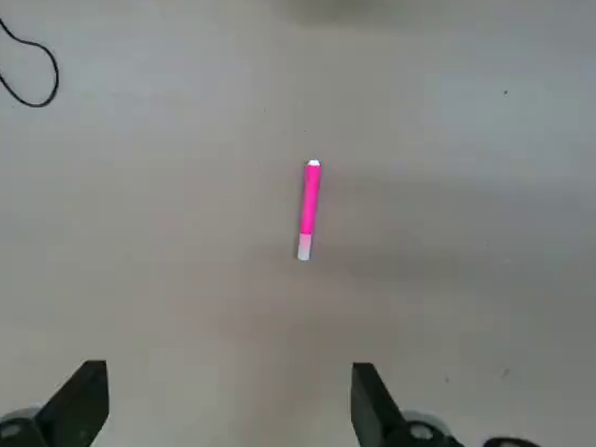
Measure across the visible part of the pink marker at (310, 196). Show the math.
Physical size ≈ 13.3 cm
Edge pixels: (304, 260), (314, 160)
Size in pixels = √((314 - 304)² + (260 - 160)²) = 100 px
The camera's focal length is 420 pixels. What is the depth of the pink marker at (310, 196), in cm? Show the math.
Depth = focal length · physical size / size in pixels = 420 · 13.3 / 100 = 55.9 cm
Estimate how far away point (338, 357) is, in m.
0.607
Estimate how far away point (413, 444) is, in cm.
9.1
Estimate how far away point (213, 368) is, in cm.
61.7
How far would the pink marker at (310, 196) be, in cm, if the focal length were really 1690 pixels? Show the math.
Depth = focal length · physical size / size in pixels = 1690 · 13.3 / 100 = 224.8 cm
